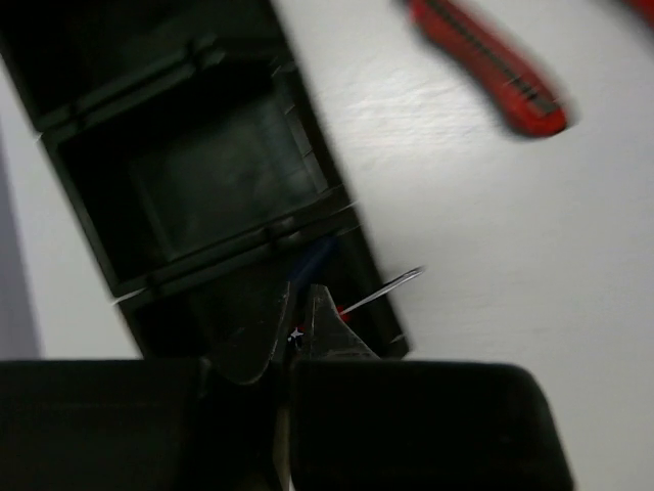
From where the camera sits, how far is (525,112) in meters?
0.28

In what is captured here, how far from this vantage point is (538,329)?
1.058 ft

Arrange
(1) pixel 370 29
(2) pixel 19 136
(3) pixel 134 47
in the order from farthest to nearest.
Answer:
(2) pixel 19 136 → (3) pixel 134 47 → (1) pixel 370 29

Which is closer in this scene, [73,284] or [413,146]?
[413,146]

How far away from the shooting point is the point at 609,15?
0.924 ft

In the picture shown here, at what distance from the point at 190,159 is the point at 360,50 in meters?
0.16

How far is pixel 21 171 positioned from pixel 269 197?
22.9 cm

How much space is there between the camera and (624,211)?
0.30 metres

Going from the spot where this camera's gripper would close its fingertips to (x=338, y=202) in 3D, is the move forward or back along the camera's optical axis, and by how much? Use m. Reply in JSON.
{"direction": "forward", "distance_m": 0.136}

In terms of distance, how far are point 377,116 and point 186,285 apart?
190mm

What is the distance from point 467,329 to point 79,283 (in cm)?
34.7

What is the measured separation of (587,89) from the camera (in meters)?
0.29

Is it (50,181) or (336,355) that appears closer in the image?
(336,355)

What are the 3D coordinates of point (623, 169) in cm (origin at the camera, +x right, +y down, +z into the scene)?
(22.7, -6.0, 29.6)

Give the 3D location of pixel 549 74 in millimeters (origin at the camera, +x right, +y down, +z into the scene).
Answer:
(169, -129, 292)

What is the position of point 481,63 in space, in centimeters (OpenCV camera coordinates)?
(11.5, -13.1, 28.1)

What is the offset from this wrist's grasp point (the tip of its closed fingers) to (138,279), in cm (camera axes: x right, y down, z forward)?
(-11.9, 0.4, 12.5)

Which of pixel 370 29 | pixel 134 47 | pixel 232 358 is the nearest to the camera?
pixel 232 358

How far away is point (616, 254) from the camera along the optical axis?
0.31 m

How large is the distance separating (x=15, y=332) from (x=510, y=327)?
450 mm

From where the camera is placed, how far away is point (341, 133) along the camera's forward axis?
1.038 feet

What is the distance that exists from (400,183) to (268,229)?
0.396 ft

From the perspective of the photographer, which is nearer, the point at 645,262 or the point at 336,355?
the point at 336,355

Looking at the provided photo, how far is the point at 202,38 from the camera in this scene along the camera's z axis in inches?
9.50

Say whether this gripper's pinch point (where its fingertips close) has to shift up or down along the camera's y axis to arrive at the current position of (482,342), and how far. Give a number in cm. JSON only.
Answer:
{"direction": "down", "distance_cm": 6.0}

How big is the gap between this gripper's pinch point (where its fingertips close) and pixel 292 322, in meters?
0.04

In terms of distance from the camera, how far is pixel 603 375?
12.68 inches
